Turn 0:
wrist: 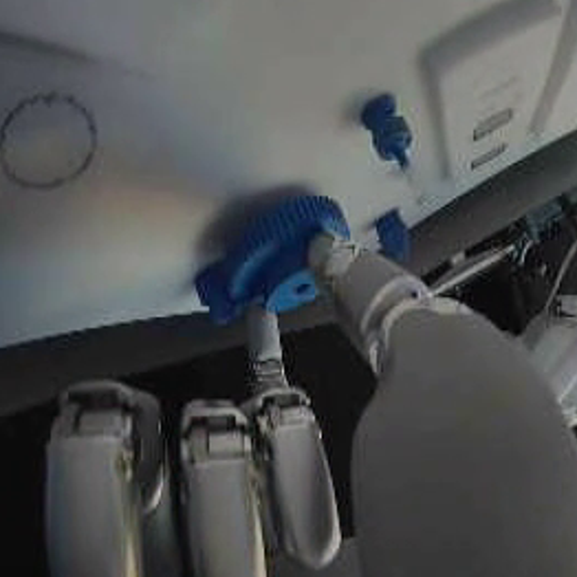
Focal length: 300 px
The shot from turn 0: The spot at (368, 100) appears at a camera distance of 99 mm.
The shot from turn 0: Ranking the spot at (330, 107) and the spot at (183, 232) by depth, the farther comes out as the spot at (183, 232).
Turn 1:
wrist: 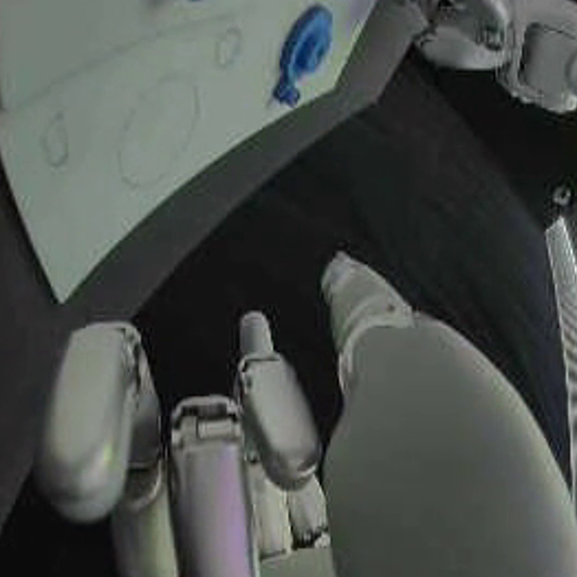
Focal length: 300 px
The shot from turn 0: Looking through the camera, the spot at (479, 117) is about 116 mm away.
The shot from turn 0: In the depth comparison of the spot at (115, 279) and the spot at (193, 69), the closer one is the spot at (193, 69).
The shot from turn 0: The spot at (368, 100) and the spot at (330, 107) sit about 14 mm from each other.
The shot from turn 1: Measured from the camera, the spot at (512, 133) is 2119 mm away.
